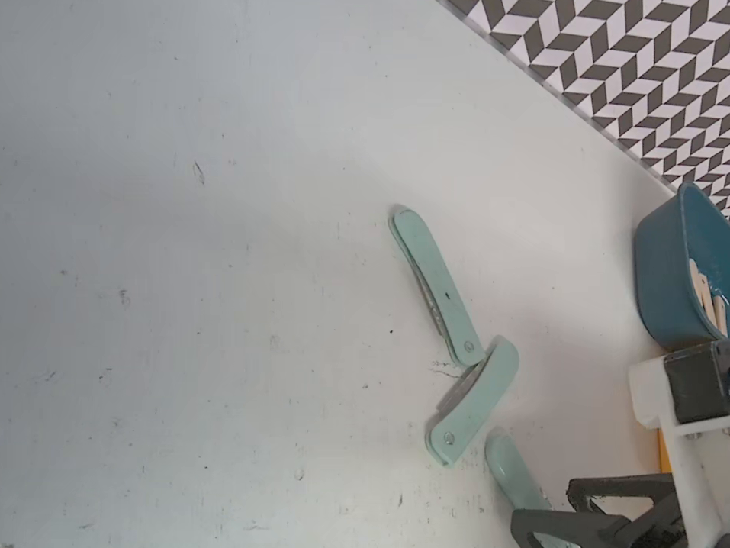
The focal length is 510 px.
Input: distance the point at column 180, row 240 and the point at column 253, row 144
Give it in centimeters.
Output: 6.8 cm
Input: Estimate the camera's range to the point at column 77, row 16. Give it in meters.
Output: 0.290 m
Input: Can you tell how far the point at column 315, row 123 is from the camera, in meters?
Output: 0.339 m
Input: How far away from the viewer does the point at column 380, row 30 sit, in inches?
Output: 15.9 in
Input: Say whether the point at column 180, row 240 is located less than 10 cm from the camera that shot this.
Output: No
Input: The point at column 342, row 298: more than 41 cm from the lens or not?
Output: No
